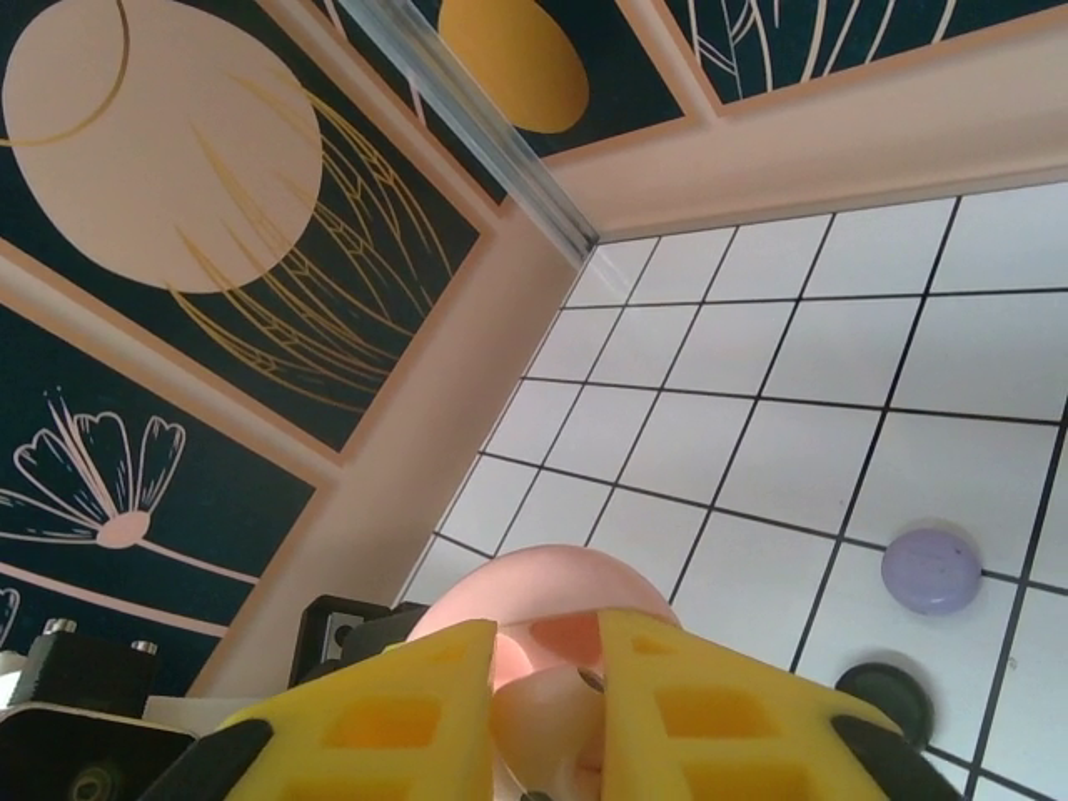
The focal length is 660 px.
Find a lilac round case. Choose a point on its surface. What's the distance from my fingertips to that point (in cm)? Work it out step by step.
Where the fingertips would meet: at (548, 650), depth: about 9.3 cm
Lilac round case: at (931, 571), depth: about 36.4 cm
Ahead = object depth - fingertip depth = 36.4 - 9.3 = 27.1 cm
Right of the fingertips: about 22.0 cm
Down from the fingertips: about 5.7 cm
Straight-line distance = sqrt(ahead^2 + right^2 + down^2) = sqrt(27.1^2 + 22.0^2 + 5.7^2) = 35.4 cm
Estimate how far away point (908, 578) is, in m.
0.37
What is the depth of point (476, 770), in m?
0.07
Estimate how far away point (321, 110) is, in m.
0.66
